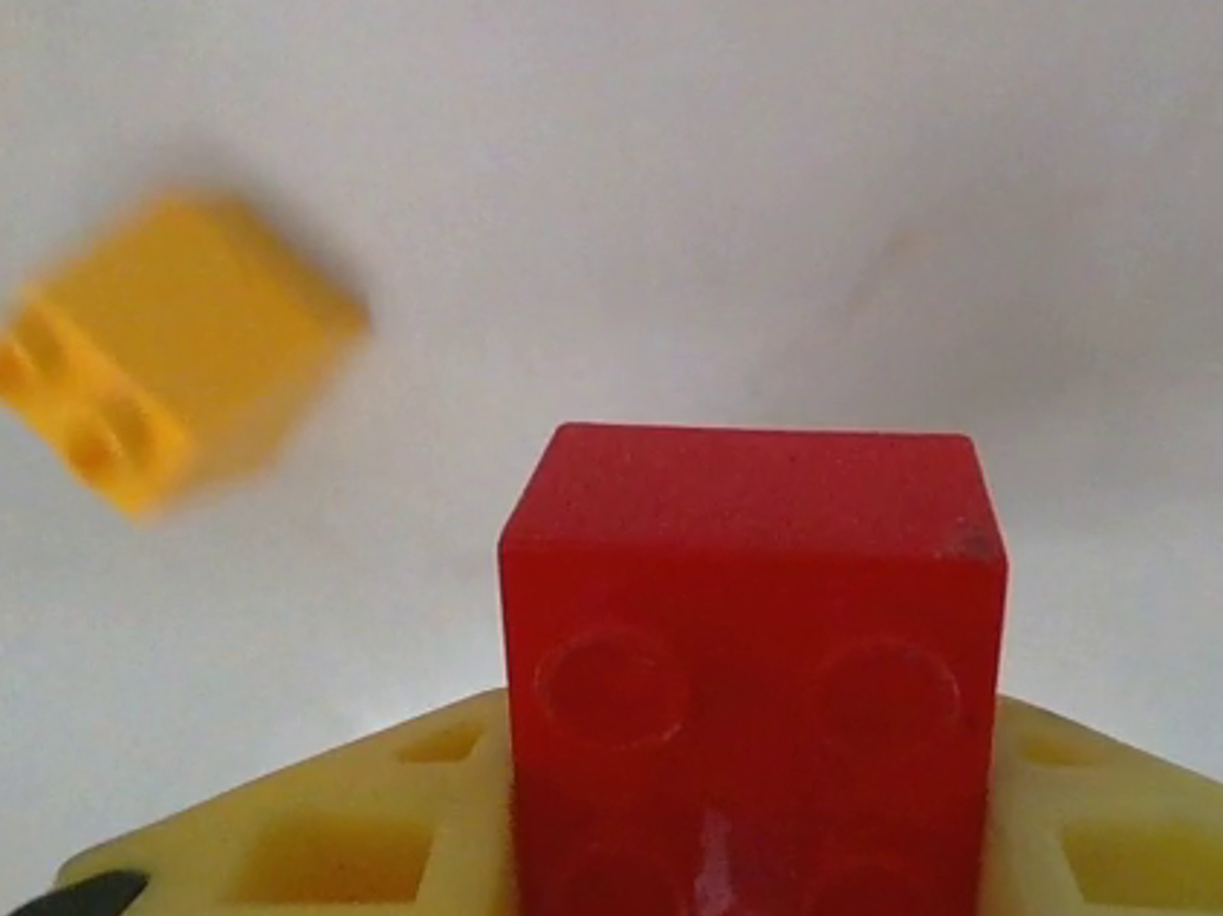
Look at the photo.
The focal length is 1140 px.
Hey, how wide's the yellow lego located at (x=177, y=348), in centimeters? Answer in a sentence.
The true width of the yellow lego located at (x=177, y=348) is 3.6 centimeters.
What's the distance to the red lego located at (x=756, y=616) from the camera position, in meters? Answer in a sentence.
The estimated depth of the red lego located at (x=756, y=616) from the camera is 0.065 meters.
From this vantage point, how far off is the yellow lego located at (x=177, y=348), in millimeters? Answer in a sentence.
Looking through the camera, the yellow lego located at (x=177, y=348) is about 145 millimeters away.
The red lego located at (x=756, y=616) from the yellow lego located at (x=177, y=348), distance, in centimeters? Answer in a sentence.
The segment joining the red lego located at (x=756, y=616) and the yellow lego located at (x=177, y=348) has a length of 10.9 centimeters.
